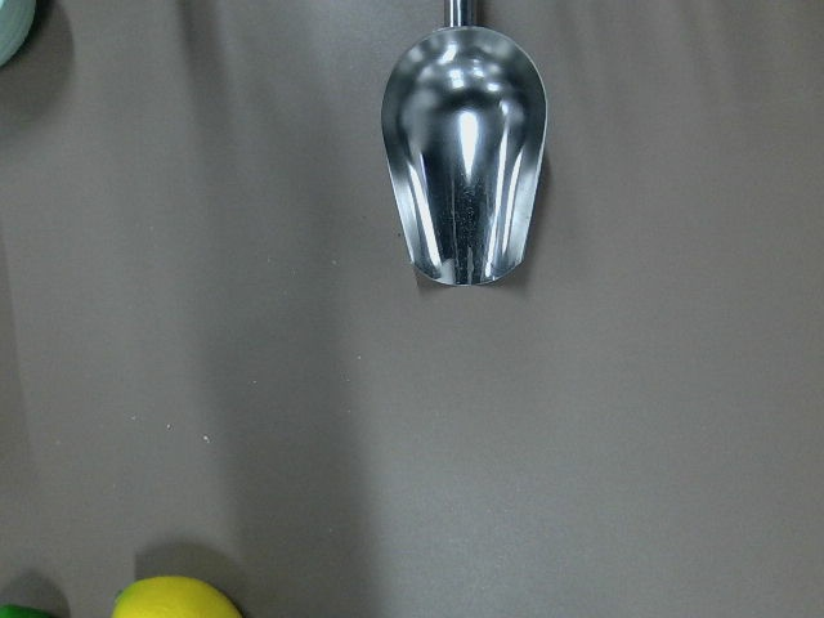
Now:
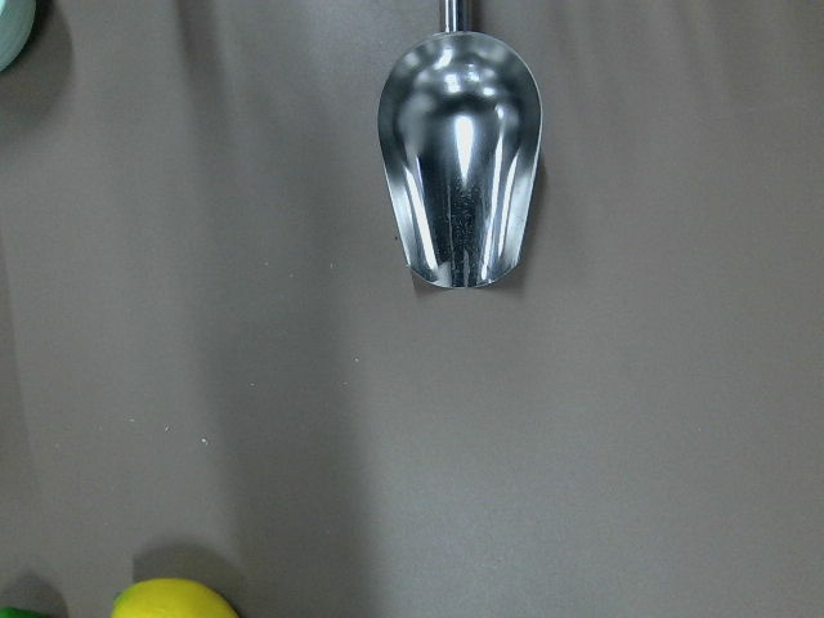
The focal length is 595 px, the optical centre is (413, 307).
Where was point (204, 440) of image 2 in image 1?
[205, 438]
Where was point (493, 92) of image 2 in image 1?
[498, 87]
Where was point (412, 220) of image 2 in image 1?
[416, 217]
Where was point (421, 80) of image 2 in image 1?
[425, 76]
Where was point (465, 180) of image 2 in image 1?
[469, 177]
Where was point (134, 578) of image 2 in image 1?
[136, 576]
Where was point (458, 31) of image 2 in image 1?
[463, 26]
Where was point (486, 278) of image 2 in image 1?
[489, 275]
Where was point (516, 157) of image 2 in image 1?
[521, 154]
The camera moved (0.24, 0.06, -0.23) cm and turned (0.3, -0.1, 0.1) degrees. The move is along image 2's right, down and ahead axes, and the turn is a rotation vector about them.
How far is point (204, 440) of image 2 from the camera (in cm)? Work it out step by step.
In image 1: (205, 438)
Lens distortion: small
With the camera's turn undone = (205, 438) rotated by (-0.3, 0.1, -0.1) degrees = (206, 442)
Parallax in x = 206 - 204 = 2 px, too small to triangulate
Depth by eye ≈ 39.2 cm
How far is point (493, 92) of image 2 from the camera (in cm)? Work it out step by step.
In image 1: (498, 87)
Lens distortion: small
With the camera's turn undone = (498, 87) rotated by (-0.3, 0.1, -0.1) degrees = (499, 90)
Parallax in x = 499 - 493 = 6 px, too small to triangulate
Depth by eye ≈ 34.6 cm
